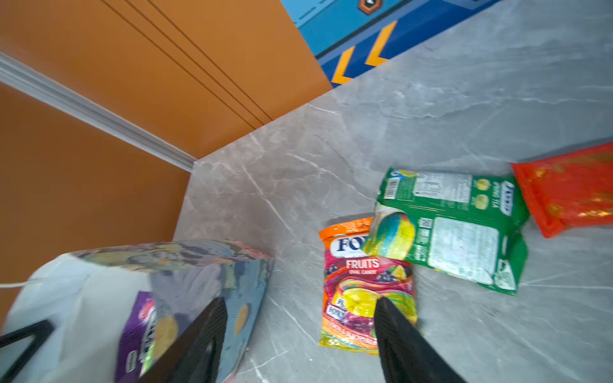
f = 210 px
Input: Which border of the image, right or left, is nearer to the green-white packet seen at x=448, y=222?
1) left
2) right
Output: 2
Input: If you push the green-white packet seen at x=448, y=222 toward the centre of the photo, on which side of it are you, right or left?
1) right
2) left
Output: 1
